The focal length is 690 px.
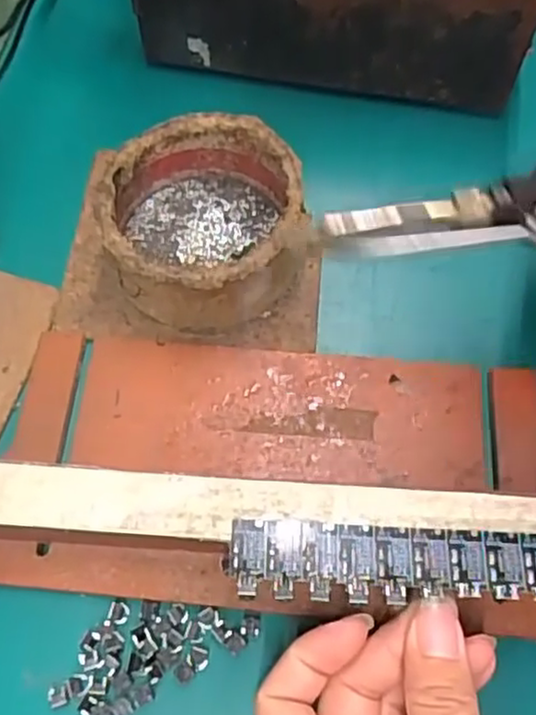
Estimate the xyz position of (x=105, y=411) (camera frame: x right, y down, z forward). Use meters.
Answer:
(-0.064, 0.021, 0.267)

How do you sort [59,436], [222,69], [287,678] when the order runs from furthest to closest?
[222,69] > [59,436] > [287,678]

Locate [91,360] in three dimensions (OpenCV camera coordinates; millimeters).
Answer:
(-73, 1, 277)

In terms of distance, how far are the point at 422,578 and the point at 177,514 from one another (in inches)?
3.04

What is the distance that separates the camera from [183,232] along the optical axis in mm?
303

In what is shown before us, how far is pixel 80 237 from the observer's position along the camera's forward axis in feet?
1.00

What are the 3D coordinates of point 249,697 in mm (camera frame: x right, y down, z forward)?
(-7, 114, 228)

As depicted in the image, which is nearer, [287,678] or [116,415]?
[287,678]

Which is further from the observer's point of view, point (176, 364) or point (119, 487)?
point (176, 364)

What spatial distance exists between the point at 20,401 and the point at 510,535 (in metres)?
0.19

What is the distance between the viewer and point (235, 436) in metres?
0.26

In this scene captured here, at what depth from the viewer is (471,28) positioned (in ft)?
0.97

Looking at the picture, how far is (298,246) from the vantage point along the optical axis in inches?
8.54

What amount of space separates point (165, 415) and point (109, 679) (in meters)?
0.10

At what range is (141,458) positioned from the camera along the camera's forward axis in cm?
25.7

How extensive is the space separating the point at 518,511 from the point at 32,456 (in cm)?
17.4

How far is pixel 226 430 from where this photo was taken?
0.864 ft

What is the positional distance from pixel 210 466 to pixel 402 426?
75 mm

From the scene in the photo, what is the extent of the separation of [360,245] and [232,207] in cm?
11.7

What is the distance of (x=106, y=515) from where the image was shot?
216mm

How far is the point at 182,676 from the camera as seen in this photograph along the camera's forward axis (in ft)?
0.75

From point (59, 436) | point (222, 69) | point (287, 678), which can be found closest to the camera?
point (287, 678)

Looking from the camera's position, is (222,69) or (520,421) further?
(222,69)
